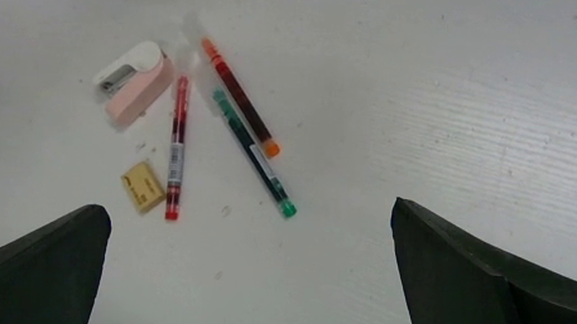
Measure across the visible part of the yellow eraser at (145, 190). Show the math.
Actual size ≈ 3.4 cm
Edges: (132, 168), (154, 205)
Apparent size = √((154 - 132)² + (205 - 168)²) = 43 px
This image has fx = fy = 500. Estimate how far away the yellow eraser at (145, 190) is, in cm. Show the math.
Depth = focal length × actual size / apparent size = 500 × 3.4 / 43 = 39.5 cm
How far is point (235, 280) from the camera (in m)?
0.352
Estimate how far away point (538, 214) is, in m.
0.316
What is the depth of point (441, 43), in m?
0.359
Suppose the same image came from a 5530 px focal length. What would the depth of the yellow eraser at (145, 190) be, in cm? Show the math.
Depth = focal length × actual size / apparent size = 5530 × 3.4 / 43 = 437.3 cm
